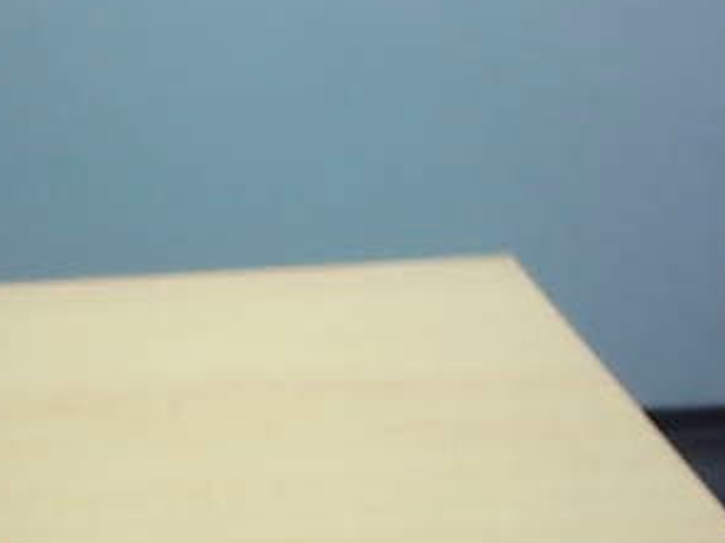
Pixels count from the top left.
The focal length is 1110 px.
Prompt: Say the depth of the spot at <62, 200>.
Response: Estimated at 177.3 centimetres.

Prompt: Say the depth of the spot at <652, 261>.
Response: Estimated at 204.4 centimetres.

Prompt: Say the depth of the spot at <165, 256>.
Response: Estimated at 184.5 centimetres.

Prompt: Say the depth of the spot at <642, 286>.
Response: Estimated at 205.6 centimetres.

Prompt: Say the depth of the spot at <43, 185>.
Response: Estimated at 175.8 centimetres.

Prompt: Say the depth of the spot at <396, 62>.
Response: Estimated at 182.4 centimetres.

